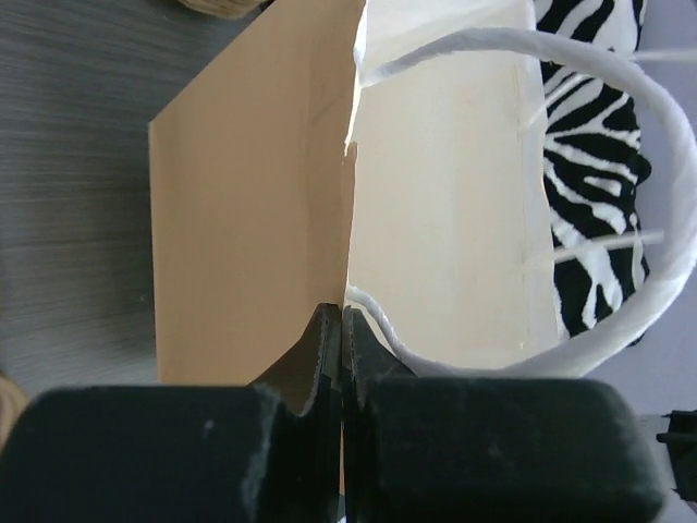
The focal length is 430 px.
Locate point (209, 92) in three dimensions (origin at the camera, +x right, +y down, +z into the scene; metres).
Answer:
(-0.078, -0.096, 0.237)

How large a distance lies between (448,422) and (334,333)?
0.09 meters

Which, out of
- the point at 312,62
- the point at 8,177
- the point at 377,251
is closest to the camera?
the point at 312,62

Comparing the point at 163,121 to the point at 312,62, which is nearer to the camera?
the point at 312,62

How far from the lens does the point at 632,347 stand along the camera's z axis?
0.67 metres

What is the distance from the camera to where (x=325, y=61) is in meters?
0.17

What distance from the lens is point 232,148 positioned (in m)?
0.22

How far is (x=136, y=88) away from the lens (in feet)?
1.26

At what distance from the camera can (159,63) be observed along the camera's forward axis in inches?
15.72

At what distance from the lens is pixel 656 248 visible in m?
0.66

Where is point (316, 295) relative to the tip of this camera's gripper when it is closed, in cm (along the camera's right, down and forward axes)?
(-1.0, -0.6, 1.9)

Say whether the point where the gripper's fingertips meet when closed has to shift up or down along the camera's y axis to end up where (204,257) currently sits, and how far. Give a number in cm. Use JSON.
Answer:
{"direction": "up", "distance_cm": 2.2}

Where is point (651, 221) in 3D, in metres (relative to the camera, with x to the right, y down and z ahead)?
(0.484, -0.067, 0.677)

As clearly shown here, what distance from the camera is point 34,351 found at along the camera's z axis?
319 millimetres

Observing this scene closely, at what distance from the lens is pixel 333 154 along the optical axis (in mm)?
158

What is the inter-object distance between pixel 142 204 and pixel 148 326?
0.11m

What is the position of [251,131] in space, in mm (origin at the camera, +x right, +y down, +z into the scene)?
(-48, -64, 208)

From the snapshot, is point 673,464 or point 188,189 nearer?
point 188,189

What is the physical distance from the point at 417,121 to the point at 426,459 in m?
0.28

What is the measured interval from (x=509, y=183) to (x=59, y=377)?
14.65 inches

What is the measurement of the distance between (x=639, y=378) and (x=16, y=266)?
80.3cm

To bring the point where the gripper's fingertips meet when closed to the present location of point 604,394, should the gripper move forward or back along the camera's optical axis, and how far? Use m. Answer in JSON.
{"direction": "back", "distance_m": 0.115}

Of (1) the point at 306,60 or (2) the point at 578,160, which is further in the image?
(2) the point at 578,160

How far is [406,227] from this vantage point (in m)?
0.29

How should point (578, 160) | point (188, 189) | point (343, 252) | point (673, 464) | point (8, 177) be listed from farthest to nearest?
point (578, 160)
point (673, 464)
point (8, 177)
point (188, 189)
point (343, 252)

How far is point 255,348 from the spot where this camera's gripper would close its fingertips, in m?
0.07

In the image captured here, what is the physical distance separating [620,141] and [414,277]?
1.795 ft
